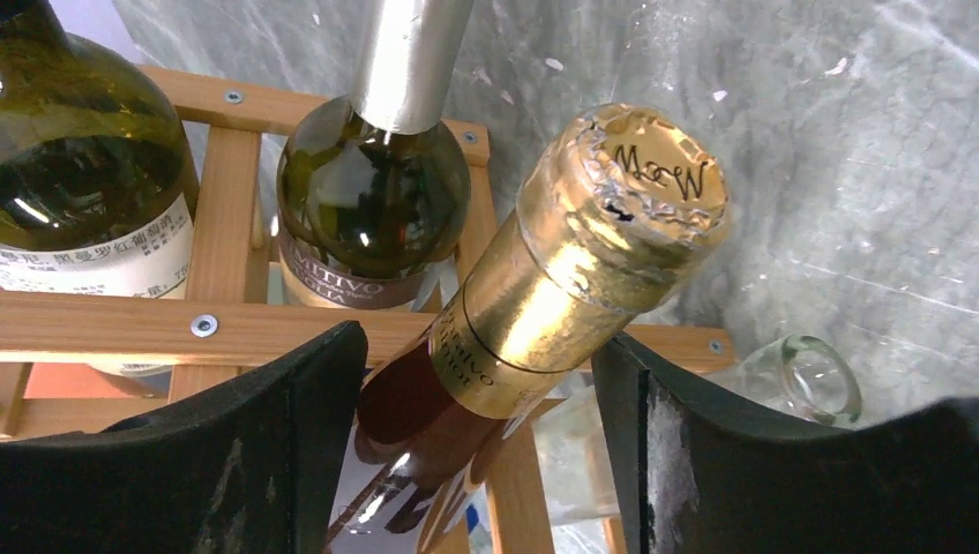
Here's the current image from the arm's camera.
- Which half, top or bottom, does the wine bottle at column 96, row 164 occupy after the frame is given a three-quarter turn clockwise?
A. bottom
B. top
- A
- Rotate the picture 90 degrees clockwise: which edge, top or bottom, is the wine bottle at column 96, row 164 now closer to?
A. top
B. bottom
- A
